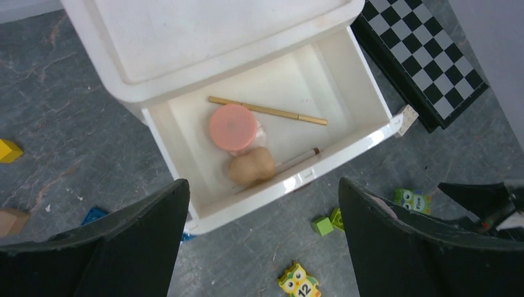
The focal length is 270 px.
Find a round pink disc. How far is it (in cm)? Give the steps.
Pixel: (232, 120)
Edges: (209, 128), (256, 128)
Apparent size = 256 - 209 = 47 px
Real size: about 5.4 cm
Distance from the camera = focal length * real size / apparent size = 270 * 5.4 / 47 = 31.0 cm
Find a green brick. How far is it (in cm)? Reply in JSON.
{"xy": [322, 227], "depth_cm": 47.0}
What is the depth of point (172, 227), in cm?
12.0
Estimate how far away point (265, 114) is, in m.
0.337
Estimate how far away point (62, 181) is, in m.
0.428
